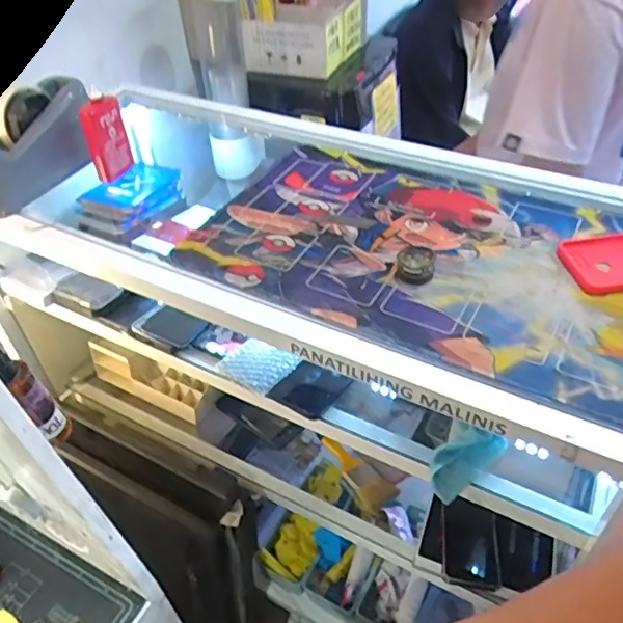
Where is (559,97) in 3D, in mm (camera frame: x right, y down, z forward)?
(311, -269, 723)

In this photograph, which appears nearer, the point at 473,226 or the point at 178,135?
the point at 473,226

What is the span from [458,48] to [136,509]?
116.8 centimetres

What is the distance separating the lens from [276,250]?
0.635 meters

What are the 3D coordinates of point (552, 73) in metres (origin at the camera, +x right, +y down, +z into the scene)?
(0.293, -0.289, 0.700)

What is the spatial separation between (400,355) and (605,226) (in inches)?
12.10

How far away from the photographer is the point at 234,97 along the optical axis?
995 millimetres

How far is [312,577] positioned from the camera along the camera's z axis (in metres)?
1.067

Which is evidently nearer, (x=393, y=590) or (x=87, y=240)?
(x=87, y=240)

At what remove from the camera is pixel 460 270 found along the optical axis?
604 mm

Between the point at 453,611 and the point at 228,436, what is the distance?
55.6 centimetres

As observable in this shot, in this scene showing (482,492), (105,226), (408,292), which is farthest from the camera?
(105,226)

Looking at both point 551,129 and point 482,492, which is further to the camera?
point 551,129

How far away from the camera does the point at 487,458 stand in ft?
2.149

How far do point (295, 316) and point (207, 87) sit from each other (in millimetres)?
607

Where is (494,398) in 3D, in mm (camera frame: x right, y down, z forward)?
(155, 73, 487)

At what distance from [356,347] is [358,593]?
696 mm

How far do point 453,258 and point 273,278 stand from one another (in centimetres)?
19.5

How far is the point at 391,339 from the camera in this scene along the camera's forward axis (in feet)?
1.765

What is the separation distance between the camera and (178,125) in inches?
39.86

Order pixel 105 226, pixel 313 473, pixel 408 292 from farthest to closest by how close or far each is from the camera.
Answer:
pixel 313 473 → pixel 105 226 → pixel 408 292

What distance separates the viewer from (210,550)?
35.02 inches

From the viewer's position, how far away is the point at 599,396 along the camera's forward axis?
0.482 meters
